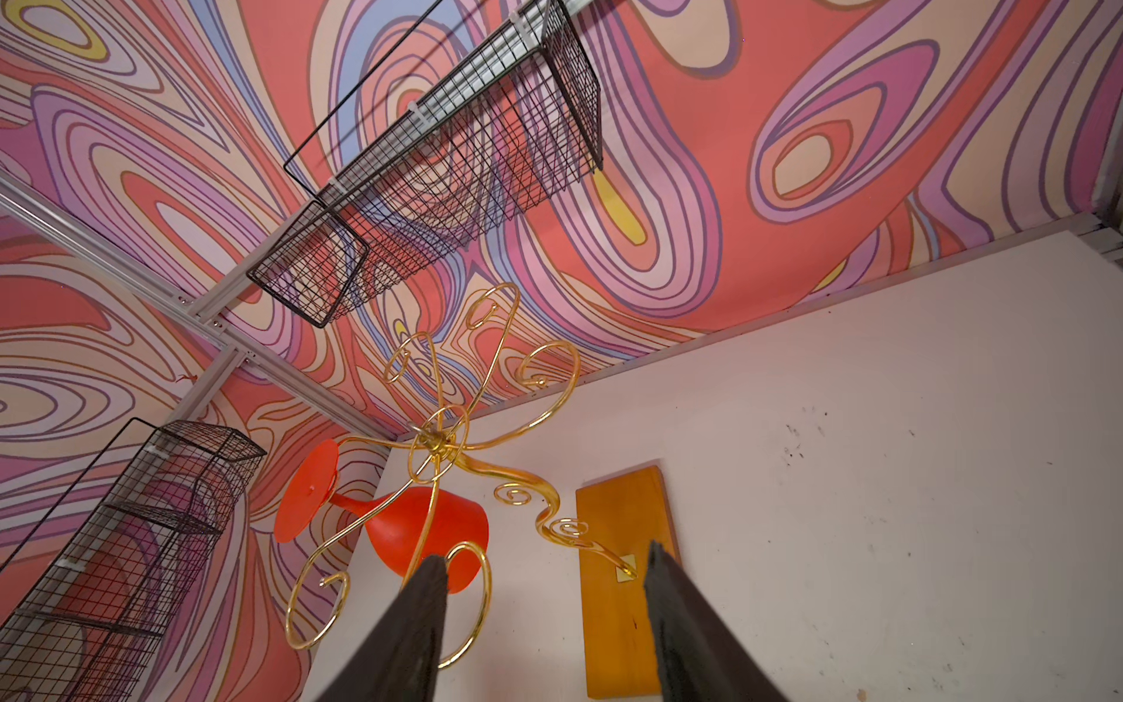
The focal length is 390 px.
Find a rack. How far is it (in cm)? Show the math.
Pixel: (497, 140)
Opposite edges: (392, 124), (485, 231)
Span in pixels = √((485 − 392)² + (231 − 124)²) = 142 px
True span ≈ 16.9 cm
Depth = focal length × true span / span in pixels = 390 × 16.9 / 142 = 46.4 cm
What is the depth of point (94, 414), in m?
0.598
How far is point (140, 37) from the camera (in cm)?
44.5
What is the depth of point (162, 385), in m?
0.673
